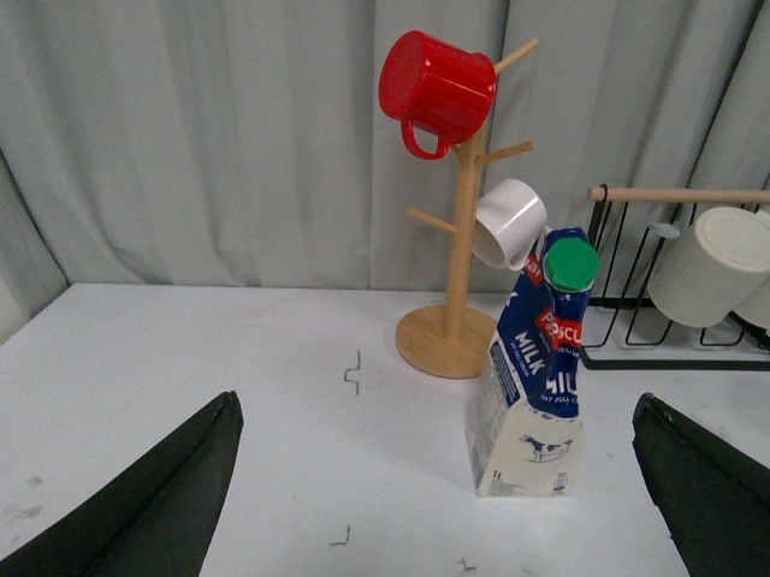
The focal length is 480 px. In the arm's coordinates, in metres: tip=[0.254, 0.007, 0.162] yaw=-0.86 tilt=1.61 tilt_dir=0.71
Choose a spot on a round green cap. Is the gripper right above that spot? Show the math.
Round green cap: at (570, 259)
Spot straight below the gripper: below the picture
Error right in the picture ≈ 0.103 m
Error up in the picture ≈ 0.179 m
Picture right, in the arm's axes = (cos(yaw), sin(yaw)) = (cos(-0.86), sin(-0.86)) = (0.652, -0.758)
Picture up, in the arm's axes = (-sin(yaw), cos(yaw)) = (0.758, 0.652)
Move = error right × picture right + error up × picture up = 0.103 × (0.652, -0.758) + 0.179 × (0.758, 0.652) = (0.203, 0.039) m
New position = tip + move = (0.254, 0.007) + (0.203, 0.039) = (0.457, 0.046) m
Distance to move = √(0.203² + 0.039²) = 0.207 m
Lined up (within 0.02 m)? 0.207 ≥ 0.02, so no
